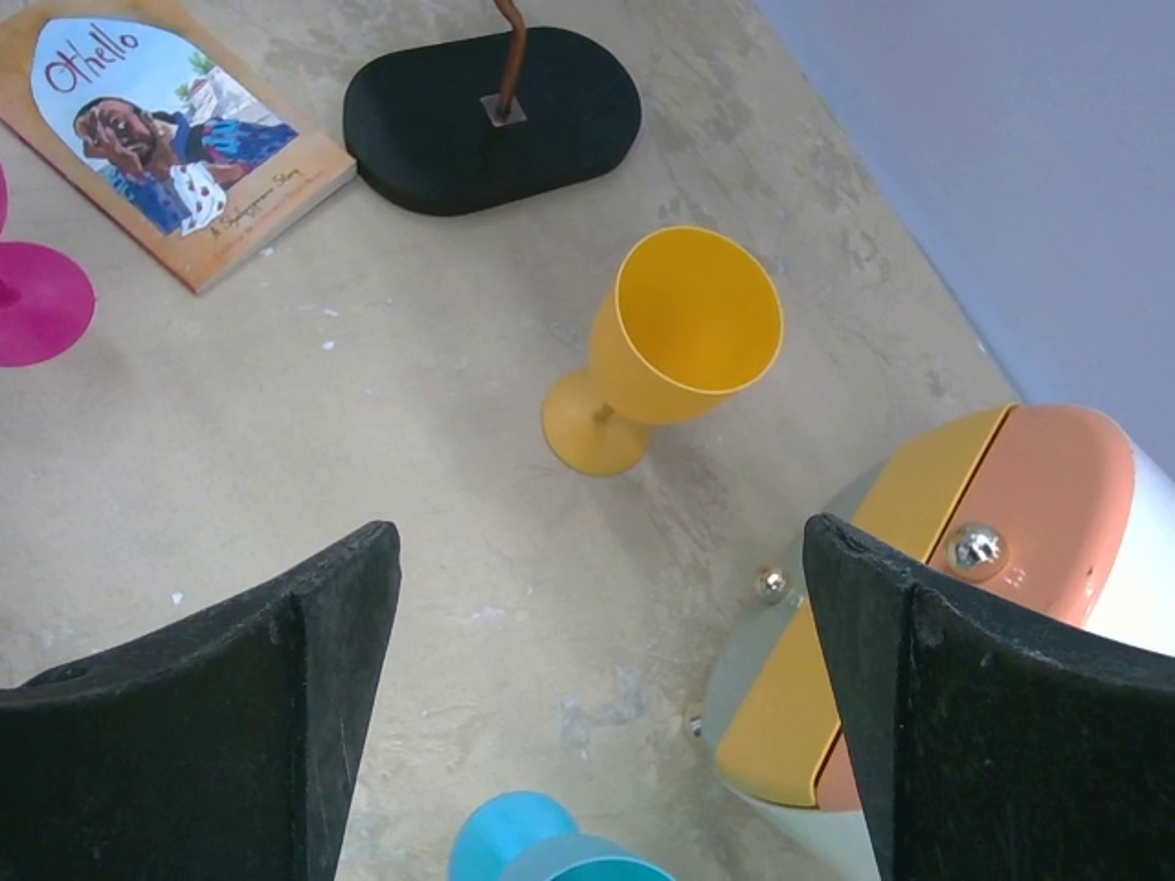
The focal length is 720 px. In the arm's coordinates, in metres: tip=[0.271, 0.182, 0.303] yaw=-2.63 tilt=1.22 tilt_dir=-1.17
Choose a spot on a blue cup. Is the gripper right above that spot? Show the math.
Blue cup: pixel (548, 845)
Going straight down, the gripper lands at: (445, 626)
Offset right in the picture ≈ 0.036 m
Offset up in the picture ≈ -0.096 m
Picture right, in the arm's axes = (cos(yaw), sin(yaw)) = (cos(-2.63), sin(-2.63)) = (-0.872, -0.490)
Picture up, in the arm's axes = (-sin(yaw), cos(yaw)) = (0.490, -0.872)
Move = offset right · picture right + offset up · picture up = 0.036 · (-0.872, -0.490) + (-0.096) · (0.490, -0.872) = (-0.078, 0.066) m
Target = tip + move = (0.271, 0.182) + (-0.078, 0.066) = (0.193, 0.248) m
Length of the move = √((-0.078)² + 0.066²) = 0.102 m
Lined up (within 0.02 m)? 0.102 ≥ 0.02, so no
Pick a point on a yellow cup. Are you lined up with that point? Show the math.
Yellow cup: pixel (687, 331)
Going straight down, the gripper lands at: (445, 626)
Offset right in the picture ≈ 0.107 m
Offset up in the picture ≈ 0.149 m
Picture right, in the arm's axes = (cos(yaw), sin(yaw)) = (cos(-2.63), sin(-2.63)) = (-0.872, -0.490)
Picture up, in the arm's axes = (-sin(yaw), cos(yaw)) = (0.490, -0.872)
Move = offset right · picture right + offset up · picture up = 0.107 · (-0.872, -0.490) + 0.149 · (0.490, -0.872) = (-0.020, -0.182) m
Target = tip + move = (0.271, 0.182) + (-0.020, -0.182) = (0.251, 0.000) m
Length of the move = √((-0.020)² + (-0.182)²) = 0.183 m
Lined up (within 0.02 m)? 0.183 ≥ 0.02, so no
